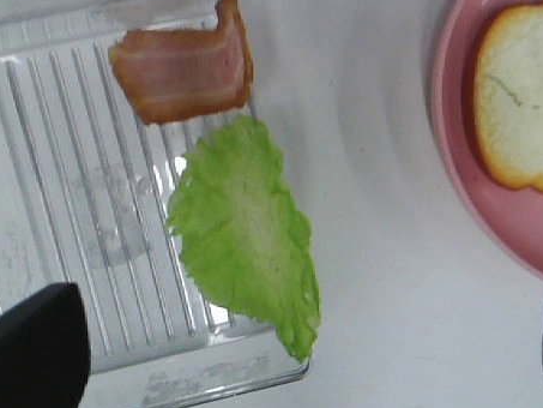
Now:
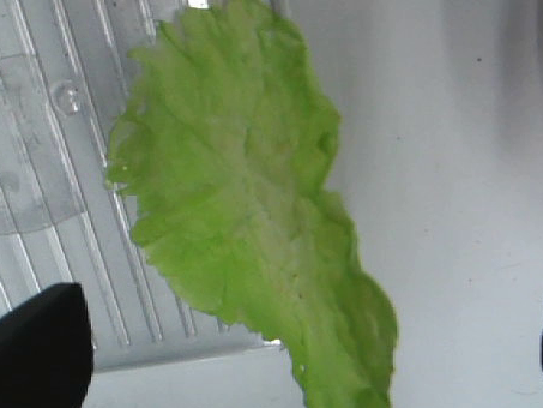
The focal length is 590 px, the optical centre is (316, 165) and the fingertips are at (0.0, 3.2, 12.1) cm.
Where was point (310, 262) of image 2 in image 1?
[281, 249]
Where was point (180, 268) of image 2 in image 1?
[206, 278]
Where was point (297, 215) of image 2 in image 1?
[272, 222]
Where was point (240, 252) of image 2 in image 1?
[241, 259]
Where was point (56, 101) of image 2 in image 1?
[139, 187]
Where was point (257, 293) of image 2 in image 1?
[252, 286]
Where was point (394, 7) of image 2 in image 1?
[314, 126]
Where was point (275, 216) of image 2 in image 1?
[260, 226]
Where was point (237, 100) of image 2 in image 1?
[238, 166]
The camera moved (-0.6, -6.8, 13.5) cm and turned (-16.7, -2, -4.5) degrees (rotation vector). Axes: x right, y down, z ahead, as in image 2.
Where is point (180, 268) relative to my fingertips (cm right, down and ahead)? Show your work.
In image 1: (206, 278)
Lens distortion: small
Corrected for the turn = (206, 278) rotated by (16.7, 2, 4.5) degrees = (227, 96)
Shift in y = 96 - 268 = -172 px
Pixels from centre = 96 - 165 = -69 px
Depth = (focal length · move down - pixels from centre · move ahead) / shift = (590 · (-6.8) - (-69) · 13.5) / (-172) = (-4012 - (-931.5)) / (-172) = -3080.5 / (-172) = 17.9 cm
Right of the camera = (x - centre x) · depth / focal length = (180 - 316) · 17.9 / 590 = -4.1 cm
Down from the camera = (y - centre y) · depth / focal length = (268 - 165) · 17.9 / 590 = 3.1 cm
From the fingertips = (right, down, depth) - fingertips = (-4.1, 3.1, 17.9) - (0.0, 3.2, 12.1) = (-4.1, -0.1, 5.8) cm
Between the fingers? no
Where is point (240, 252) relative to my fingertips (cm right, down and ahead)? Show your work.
In image 1: (241, 259)
Lens distortion: small
Corrected for the turn = (241, 259) rotated by (16.7, 2, 4.5) degrees = (262, 81)
Shift in y = 81 - 252 = -171 px
Pixels from centre = 81 - 165 = -84 px
Depth = (focal length · move down - pixels from centre · move ahead) / shift = (590 · (-6.8) - (-84) · 13.5) / (-171) = (-4012 - (-1134)) / (-171) = -2878 / (-171) = 16.8 cm
Right of the camera = (x - centre x) · depth / focal length = (240 - 316) · 16.8 / 590 = -2.2 cm
Down from the camera = (y - centre y) · depth / focal length = (252 - 165) · 16.8 / 590 = 2.5 cm
From the fingertips = (right, down, depth) - fingertips = (-2.2, 2.5, 16.8) - (0.0, 3.2, 12.1) = (-2.2, -0.7, 4.7) cm
Between the fingers? no
